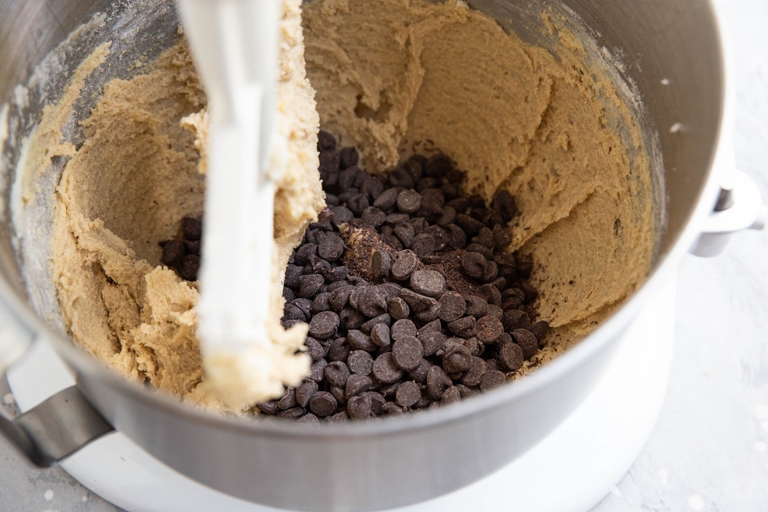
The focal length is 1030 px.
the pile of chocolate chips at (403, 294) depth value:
325 millimetres.
